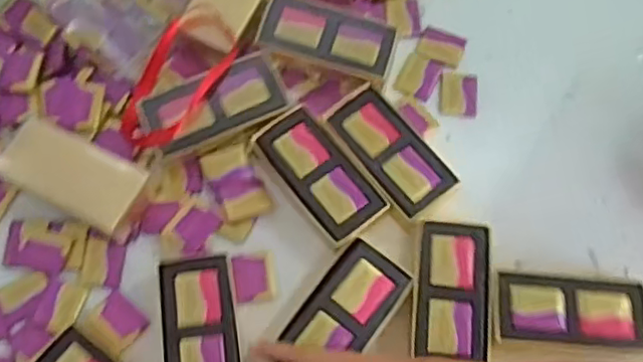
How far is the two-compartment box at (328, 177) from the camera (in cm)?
52.3
